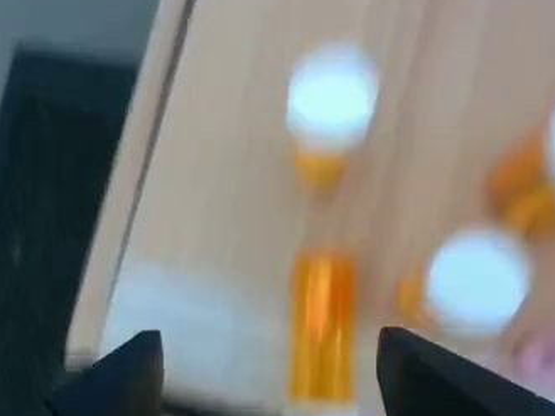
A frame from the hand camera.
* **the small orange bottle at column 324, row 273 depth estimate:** 211 mm
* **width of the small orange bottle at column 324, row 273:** 24 mm
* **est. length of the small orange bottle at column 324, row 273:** 61 mm
